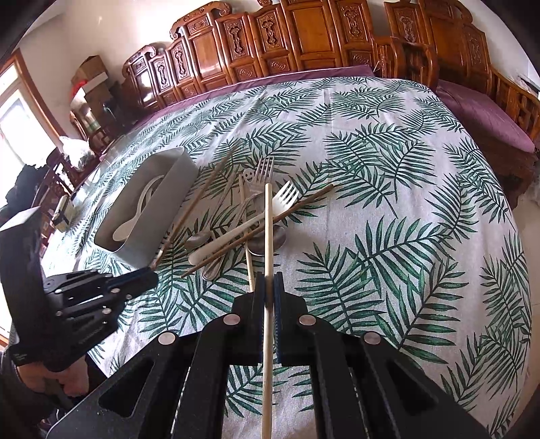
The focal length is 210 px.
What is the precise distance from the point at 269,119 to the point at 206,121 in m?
0.216

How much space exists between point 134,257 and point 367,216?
0.965ft

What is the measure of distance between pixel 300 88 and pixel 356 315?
0.557 m

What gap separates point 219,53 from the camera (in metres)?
0.976

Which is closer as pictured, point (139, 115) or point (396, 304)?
point (396, 304)

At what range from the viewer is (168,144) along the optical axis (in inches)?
19.25

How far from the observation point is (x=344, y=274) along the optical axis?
18.3 centimetres

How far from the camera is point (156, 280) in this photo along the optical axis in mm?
182

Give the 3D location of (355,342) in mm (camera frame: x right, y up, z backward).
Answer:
(35, -47, -70)

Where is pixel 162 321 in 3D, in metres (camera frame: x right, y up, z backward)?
(-0.125, -0.110, -0.203)

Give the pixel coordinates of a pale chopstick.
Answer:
[268,270]

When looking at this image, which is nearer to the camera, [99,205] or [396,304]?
[396,304]

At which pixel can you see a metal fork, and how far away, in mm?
(263, 172), 295 mm

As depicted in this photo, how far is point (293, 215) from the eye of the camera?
0.782ft

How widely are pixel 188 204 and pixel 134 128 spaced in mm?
1633

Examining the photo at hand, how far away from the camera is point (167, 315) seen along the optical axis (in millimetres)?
206

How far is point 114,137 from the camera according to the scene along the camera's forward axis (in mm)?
1349

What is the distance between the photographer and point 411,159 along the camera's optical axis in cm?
23.6

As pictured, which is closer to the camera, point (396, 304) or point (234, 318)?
point (234, 318)
